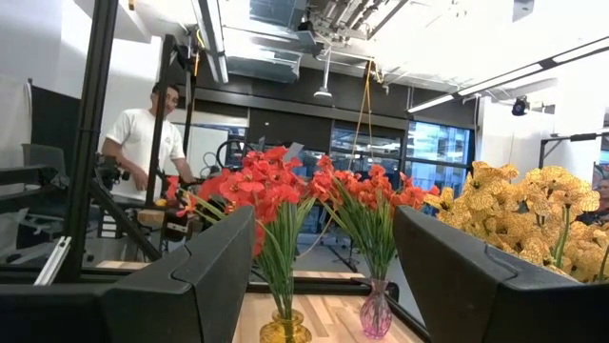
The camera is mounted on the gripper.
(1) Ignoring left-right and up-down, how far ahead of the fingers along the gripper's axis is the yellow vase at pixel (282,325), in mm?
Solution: 221
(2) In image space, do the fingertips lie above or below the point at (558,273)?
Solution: Above
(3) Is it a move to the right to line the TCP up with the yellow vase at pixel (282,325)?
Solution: No
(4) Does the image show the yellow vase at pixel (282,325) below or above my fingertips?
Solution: Below
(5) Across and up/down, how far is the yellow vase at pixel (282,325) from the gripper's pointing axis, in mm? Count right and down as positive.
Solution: (-40, 294)
